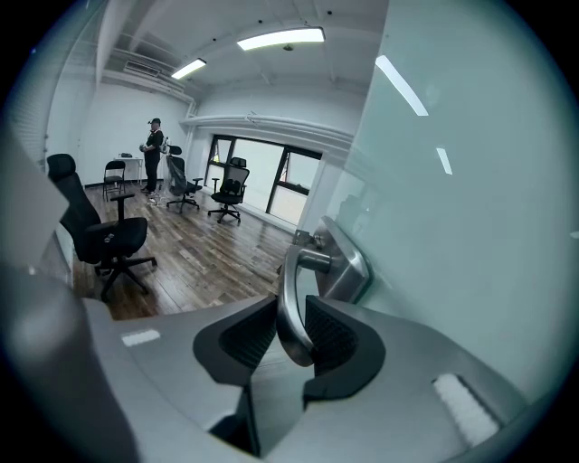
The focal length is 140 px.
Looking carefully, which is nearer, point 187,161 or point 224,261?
point 224,261

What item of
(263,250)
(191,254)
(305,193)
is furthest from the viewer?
(305,193)

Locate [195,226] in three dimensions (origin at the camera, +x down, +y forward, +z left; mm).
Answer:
(-17, 1826, 1463)

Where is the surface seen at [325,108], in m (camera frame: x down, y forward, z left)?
(-2.065, 1.888, -0.579)

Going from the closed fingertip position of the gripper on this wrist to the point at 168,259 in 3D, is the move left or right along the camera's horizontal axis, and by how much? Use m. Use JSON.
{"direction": "left", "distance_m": 1.293}

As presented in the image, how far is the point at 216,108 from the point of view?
249.2 centimetres

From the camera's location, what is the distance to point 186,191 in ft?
6.275

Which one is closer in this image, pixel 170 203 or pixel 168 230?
pixel 168 230

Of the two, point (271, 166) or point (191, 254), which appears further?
point (271, 166)

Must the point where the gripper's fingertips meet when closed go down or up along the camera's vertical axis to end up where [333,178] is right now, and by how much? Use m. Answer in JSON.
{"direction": "up", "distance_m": 0.915}

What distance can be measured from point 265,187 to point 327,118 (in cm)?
187.7

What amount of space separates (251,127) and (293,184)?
154.9 centimetres

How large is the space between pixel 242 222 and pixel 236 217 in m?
0.136

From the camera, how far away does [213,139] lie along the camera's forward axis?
306.0 centimetres

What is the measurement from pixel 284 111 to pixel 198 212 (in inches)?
97.65

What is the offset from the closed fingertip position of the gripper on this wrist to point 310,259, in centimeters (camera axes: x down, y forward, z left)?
(-2.0, 3.4, -2.7)

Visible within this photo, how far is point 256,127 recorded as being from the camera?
239.7 centimetres

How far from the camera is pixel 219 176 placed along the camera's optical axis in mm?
3298

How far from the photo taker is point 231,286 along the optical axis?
1.198 metres

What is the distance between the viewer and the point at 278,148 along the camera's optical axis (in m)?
2.673

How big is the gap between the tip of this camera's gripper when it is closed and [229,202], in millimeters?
2321

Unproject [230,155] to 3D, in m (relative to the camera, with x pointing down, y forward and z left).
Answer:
(-1.857, 3.067, 1.575)

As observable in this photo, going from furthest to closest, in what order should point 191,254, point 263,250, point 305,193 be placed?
point 305,193 > point 263,250 > point 191,254

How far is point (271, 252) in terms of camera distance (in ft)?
6.332

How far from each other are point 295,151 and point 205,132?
8.385ft

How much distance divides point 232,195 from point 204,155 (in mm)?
1981

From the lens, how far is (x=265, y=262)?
1.690 meters
